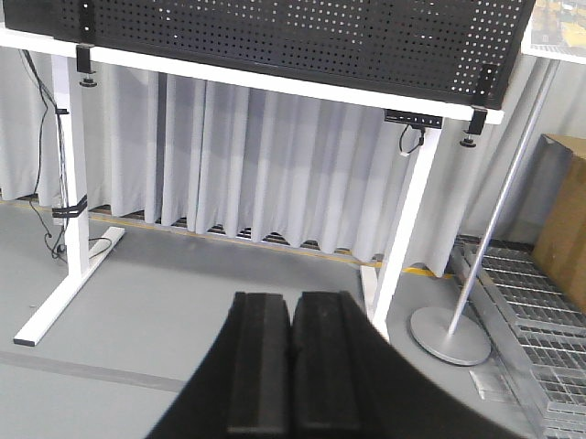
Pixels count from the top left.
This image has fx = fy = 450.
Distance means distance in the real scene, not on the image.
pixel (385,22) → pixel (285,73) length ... 9.3 inches
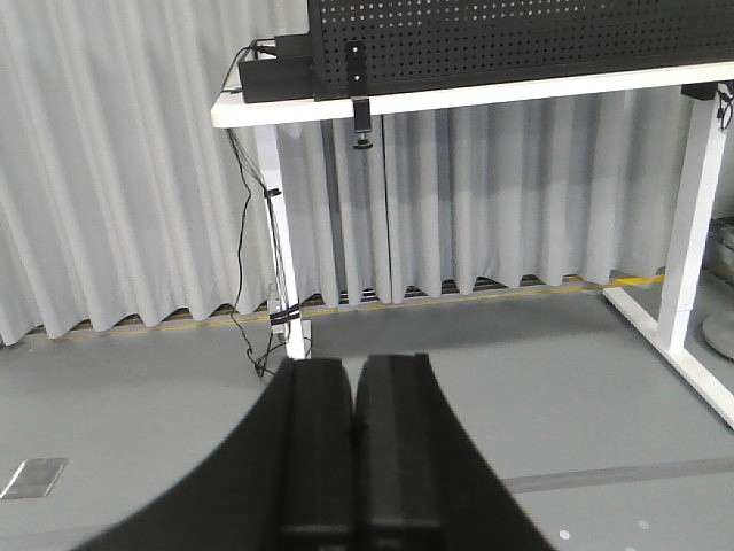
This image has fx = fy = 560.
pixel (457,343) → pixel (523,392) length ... 10.8 inches
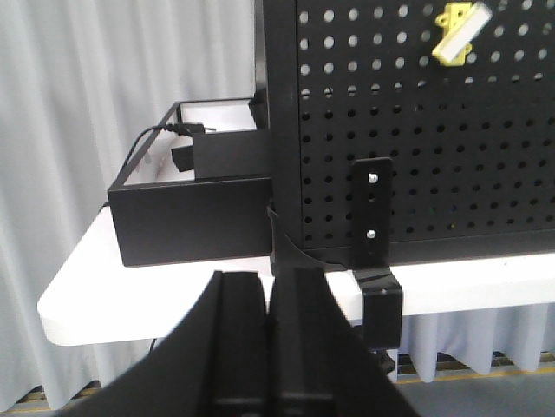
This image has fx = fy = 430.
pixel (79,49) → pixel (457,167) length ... 36.4 inches
